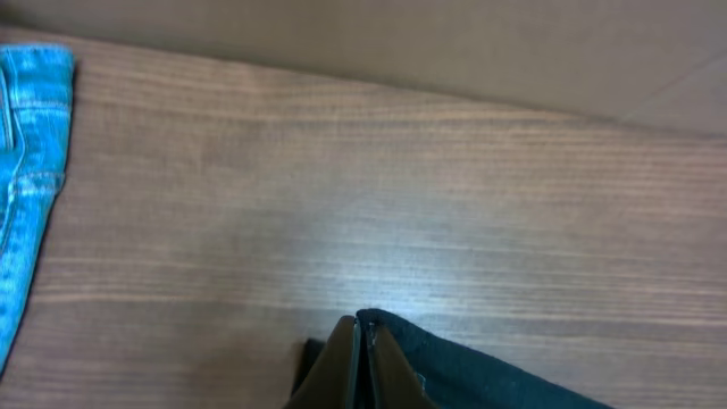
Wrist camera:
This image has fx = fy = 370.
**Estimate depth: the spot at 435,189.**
Roughly 10.1in.

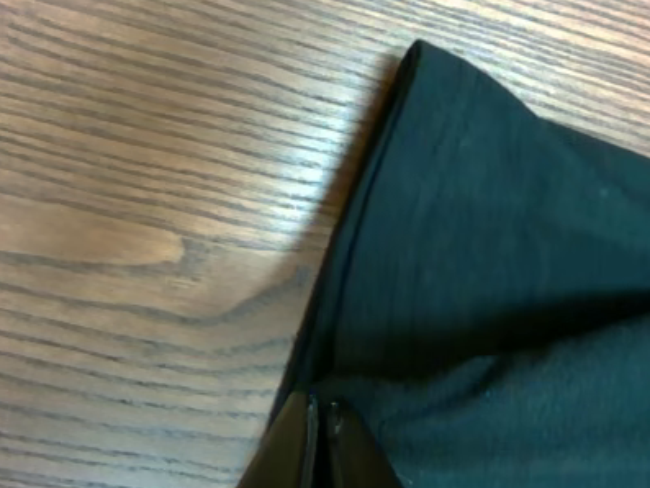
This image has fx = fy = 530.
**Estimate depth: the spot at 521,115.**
Roughly 6.6in.

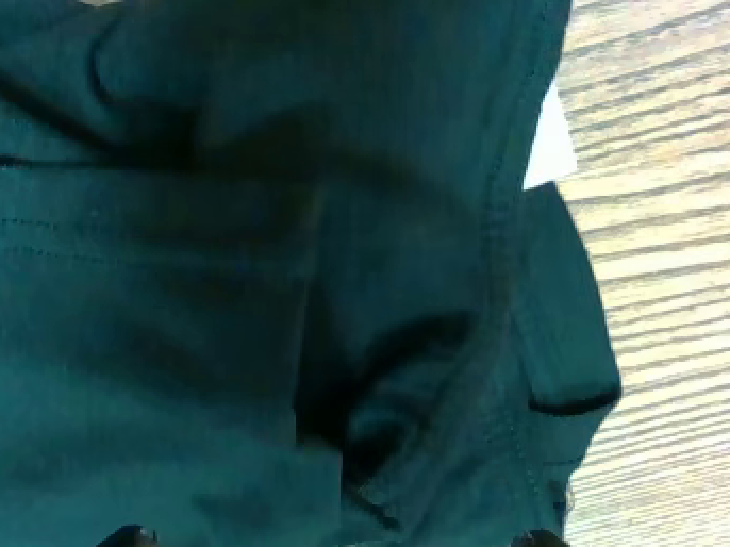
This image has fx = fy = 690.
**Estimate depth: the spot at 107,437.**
Roughly 7.0in.

